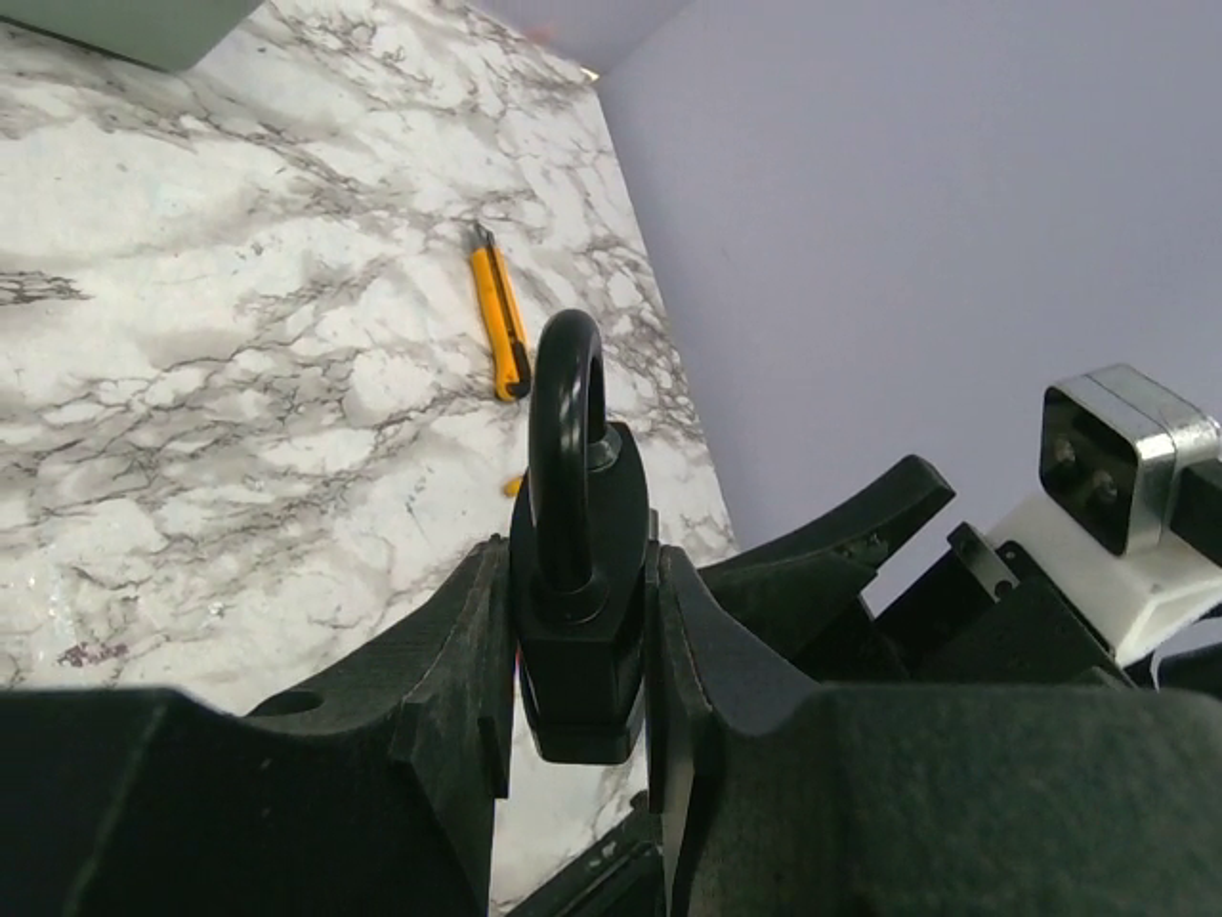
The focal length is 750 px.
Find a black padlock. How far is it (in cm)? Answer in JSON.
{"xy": [579, 535], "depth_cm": 11.7}
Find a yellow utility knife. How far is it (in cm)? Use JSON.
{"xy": [499, 304], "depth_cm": 57.4}
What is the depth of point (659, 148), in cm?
83.3
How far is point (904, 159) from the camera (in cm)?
68.7
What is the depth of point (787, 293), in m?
0.76
